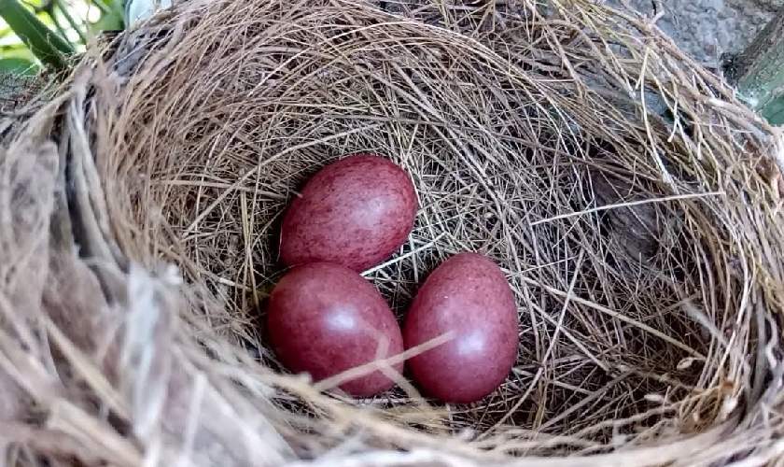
Of the spot at <543, 238> and the spot at <105, 380>, which sits deeper in the scene? -> spot at <543, 238>
Relative to the camera, is the spot at <469, 46> farther off than the spot at <749, 333>? (Y/N) -> Y.
What's the depth to the reddish-brown egg at pixel <470, 328>? Answer in inches. A rough figure will do. Number only. -> 6
